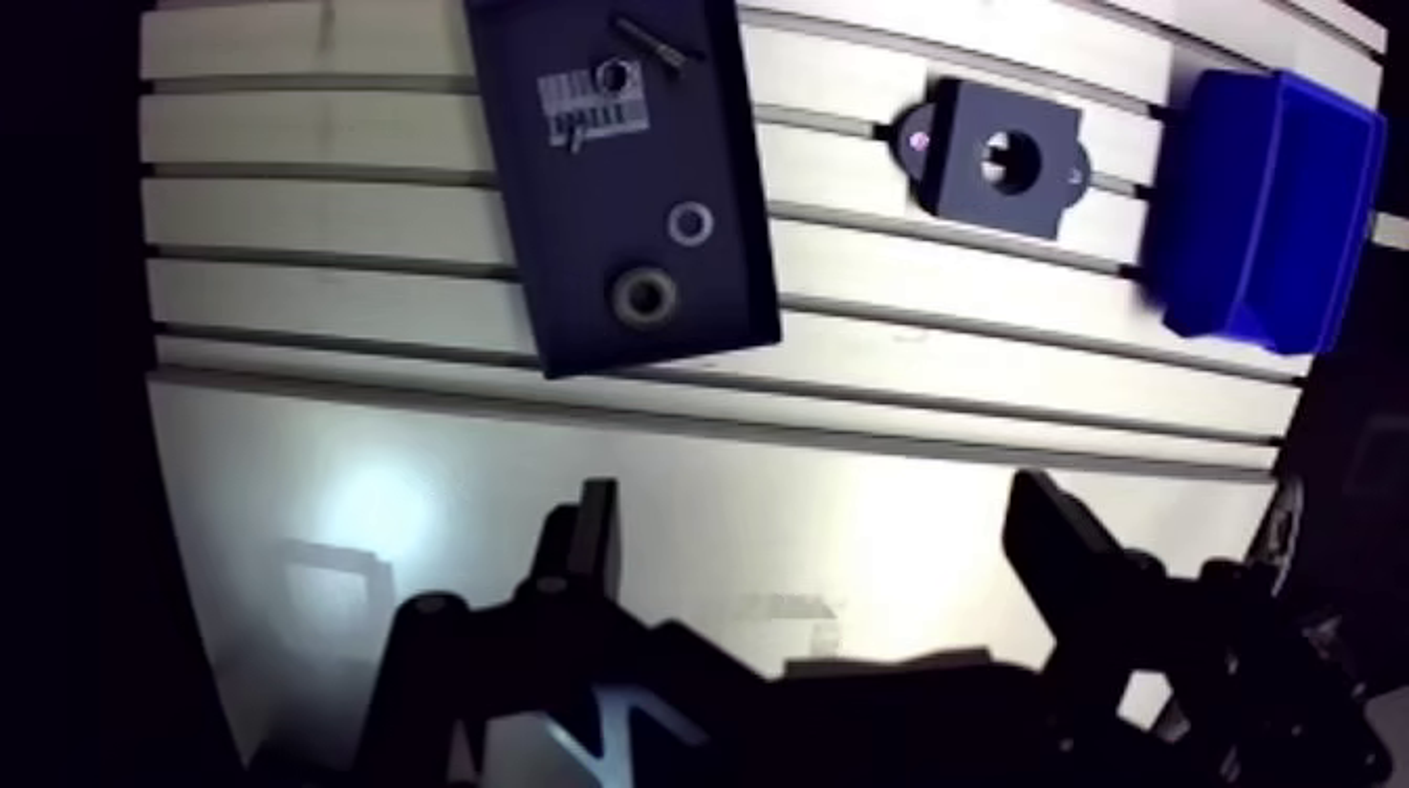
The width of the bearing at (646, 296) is four centimetres.
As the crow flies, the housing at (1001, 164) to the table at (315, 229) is thirty-eight centimetres.
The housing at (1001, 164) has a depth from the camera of forty centimetres.
